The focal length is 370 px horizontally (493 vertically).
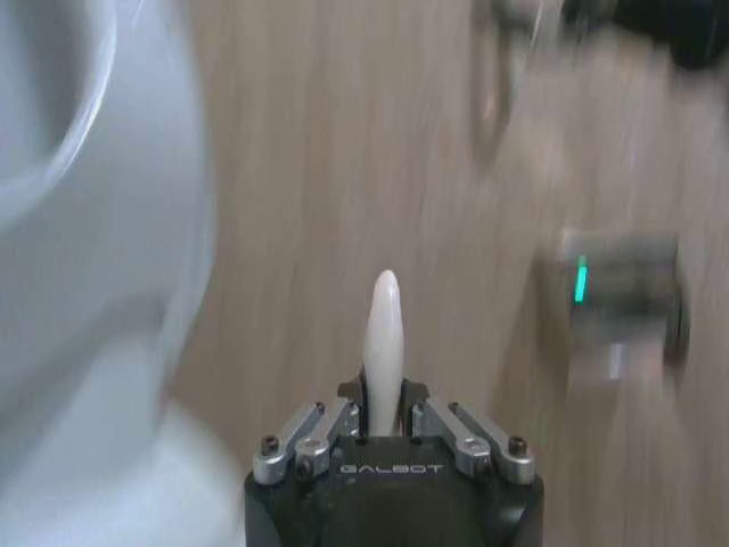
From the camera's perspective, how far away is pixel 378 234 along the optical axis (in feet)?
1.742

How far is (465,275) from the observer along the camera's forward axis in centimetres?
51.8

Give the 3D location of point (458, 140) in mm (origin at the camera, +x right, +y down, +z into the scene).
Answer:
(136, -148, 521)

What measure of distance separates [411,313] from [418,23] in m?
0.314

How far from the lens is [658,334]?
1.526 ft

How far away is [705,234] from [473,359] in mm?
335

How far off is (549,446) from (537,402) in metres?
0.048

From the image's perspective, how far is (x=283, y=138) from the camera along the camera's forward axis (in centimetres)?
54.7

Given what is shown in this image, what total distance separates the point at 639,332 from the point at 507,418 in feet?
0.619

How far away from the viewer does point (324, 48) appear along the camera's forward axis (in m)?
0.542

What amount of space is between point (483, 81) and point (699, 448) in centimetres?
47.4

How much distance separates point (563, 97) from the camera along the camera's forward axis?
19.99 inches

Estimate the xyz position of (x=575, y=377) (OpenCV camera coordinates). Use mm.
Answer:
(293, 101, 500)

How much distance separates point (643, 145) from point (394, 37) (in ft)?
1.191

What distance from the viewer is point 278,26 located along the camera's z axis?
549mm

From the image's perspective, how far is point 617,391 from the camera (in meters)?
0.495

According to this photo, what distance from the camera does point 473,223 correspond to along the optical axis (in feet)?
1.698

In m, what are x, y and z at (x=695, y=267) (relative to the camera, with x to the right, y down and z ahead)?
(0.450, -0.013, 0.487)
